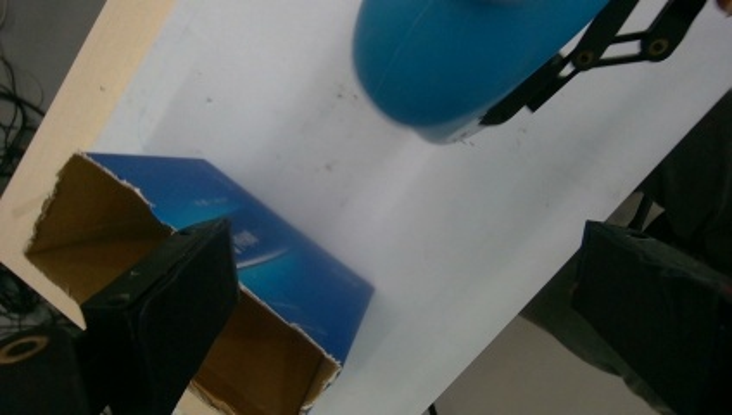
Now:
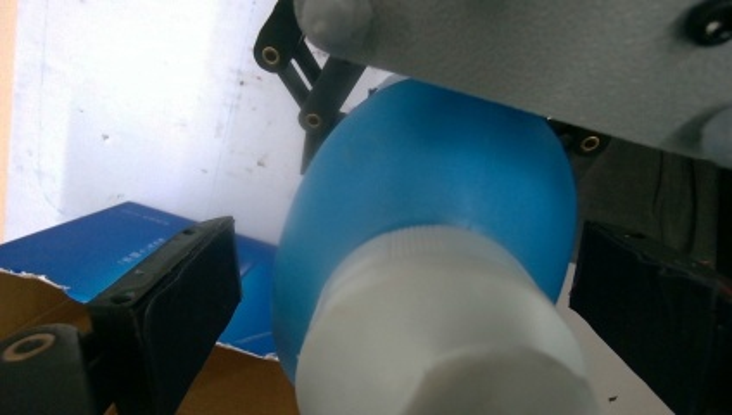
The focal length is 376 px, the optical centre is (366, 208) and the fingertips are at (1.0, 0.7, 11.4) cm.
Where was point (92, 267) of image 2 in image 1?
[173, 200]
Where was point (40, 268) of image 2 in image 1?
[137, 183]
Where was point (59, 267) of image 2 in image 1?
[149, 188]
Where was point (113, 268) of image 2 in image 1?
[189, 206]
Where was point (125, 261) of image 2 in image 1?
[196, 205]
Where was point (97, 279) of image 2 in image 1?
[175, 209]
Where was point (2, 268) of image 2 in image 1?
[110, 171]
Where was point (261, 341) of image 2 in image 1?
[289, 311]
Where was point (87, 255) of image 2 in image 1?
[169, 187]
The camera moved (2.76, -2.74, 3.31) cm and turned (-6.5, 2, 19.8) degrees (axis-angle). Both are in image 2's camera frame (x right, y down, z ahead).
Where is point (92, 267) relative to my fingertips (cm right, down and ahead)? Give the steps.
Match in image 1: (173, 200)
Lens distortion: small
Corrected for the turn = (173, 200) rotated by (6.5, -2, -19.8) degrees = (158, 227)
Shift in x = 158 − 92 = 66 px
Pixels from centre = 158 − 366 = -208 px
Depth = (focal length × move right − pixels from centre × move ahead) / shift = (376 × 2.76 − (-208) × 3.31) / 66 = (1037.76 − (-688.48)) / 66 = 1726.24 / 66 = 26.2 cm
Right of the camera ≈ -19.3 cm
Down from the camera ≈ 4.2 cm
From the fingertips = (right, down, depth) − fingertips = (-19.3, 4.2, 26.2) − (1.0, 0.7, 11.4) = (-20.3, 3.5, 14.8) cm
Would the fingertips close on that exact spot? no
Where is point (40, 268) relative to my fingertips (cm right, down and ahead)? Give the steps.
Match in image 1: (137, 183)
Lens distortion: small
Corrected for the turn = (137, 183) rotated by (6.5, -2, -19.8) degrees = (116, 223)
Shift in x = 116 − 40 = 76 px
Pixels from centre = 116 − 366 = -250 px
Depth = (focal length × move right − pixels from centre × move ahead) / shift = (376 × 2.76 − (-250) × 3.31) / 76 = (1037.76 − (-827.5)) / 76 = 1865.26 / 76 = 24.5 cm
Right of the camera ≈ -21.5 cm
Down from the camera ≈ 4.0 cm
From the fingertips = (right, down, depth) − fingertips = (-21.5, 4.0, 24.5) − (1.0, 0.7, 11.4) = (-22.5, 3.3, 13.1) cm
Would the fingertips close on that exact spot? no
